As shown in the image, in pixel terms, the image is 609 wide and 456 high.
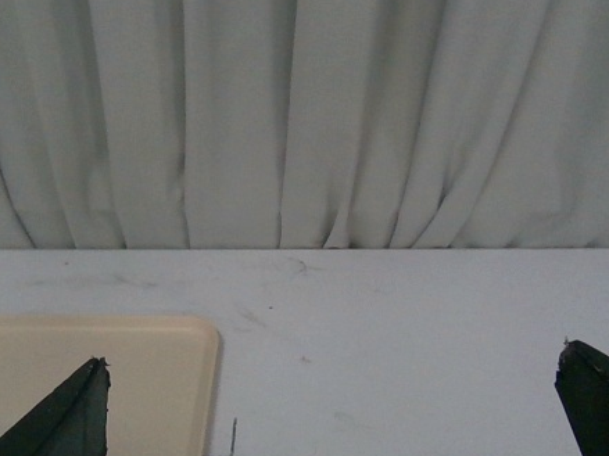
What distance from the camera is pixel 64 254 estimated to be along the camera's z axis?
0.61 m

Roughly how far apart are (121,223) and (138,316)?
12.8 cm

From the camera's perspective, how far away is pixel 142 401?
0.43 m

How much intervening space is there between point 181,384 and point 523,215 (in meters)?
0.41

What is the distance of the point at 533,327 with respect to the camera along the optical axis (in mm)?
535

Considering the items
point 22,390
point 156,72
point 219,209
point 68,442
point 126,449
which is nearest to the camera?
point 68,442

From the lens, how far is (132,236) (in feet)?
1.98

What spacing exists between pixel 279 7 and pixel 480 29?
17.4 cm

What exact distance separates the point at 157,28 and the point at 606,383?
0.46 meters

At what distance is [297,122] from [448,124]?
145 millimetres

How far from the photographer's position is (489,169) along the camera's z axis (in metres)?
0.58

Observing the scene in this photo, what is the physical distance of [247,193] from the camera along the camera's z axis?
58.0cm

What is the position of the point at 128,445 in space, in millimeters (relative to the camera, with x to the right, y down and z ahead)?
(-129, 159, 391)

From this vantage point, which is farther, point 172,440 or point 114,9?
point 114,9

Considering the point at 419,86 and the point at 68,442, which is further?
the point at 419,86

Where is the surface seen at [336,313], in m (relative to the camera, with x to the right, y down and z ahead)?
(0.030, 0.084, 0.541)

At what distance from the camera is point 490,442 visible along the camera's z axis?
41.5 centimetres

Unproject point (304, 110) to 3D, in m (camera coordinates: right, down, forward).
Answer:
(-0.001, -0.110, 0.519)

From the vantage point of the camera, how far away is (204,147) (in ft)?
1.75

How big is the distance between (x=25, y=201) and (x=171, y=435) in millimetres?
321

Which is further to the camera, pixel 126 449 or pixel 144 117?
pixel 144 117

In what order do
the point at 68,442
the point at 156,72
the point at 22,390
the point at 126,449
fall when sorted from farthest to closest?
the point at 156,72 > the point at 22,390 > the point at 126,449 > the point at 68,442

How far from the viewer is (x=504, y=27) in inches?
19.25
